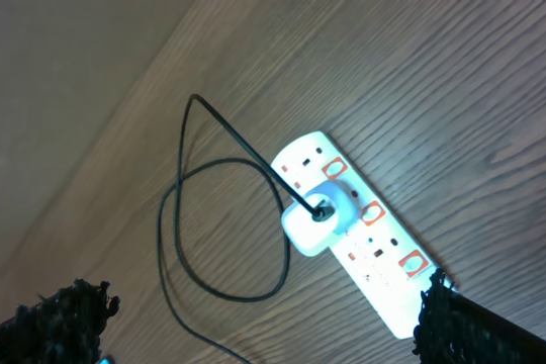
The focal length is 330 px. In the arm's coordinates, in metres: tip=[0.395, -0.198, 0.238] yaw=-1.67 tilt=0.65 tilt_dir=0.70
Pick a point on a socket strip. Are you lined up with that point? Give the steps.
Socket strip: pixel (375, 248)
Spot straight below the gripper: (387, 221)
Gap right in the image ≈ -0.011 m
Gap up in the image ≈ -0.024 m
Image right, in the arm's axes = (cos(yaw), sin(yaw)) = (cos(-1.67), sin(-1.67)) = (-0.099, -0.995)
Image up, in the arm's axes = (-sin(yaw), cos(yaw)) = (0.995, -0.099)
Move = gap right · image right + gap up · image up = -0.011 · (-0.099, -0.995) + (-0.024) · (0.995, -0.099) = (-0.023, 0.013) m
New position = tip + move = (0.395, -0.198) + (-0.023, 0.013) = (0.372, -0.185) m
Length of the move = √((-0.023)² + 0.013²) = 0.026 m
Lined up (within 0.02 m)? 0.026 ≥ 0.02, so no
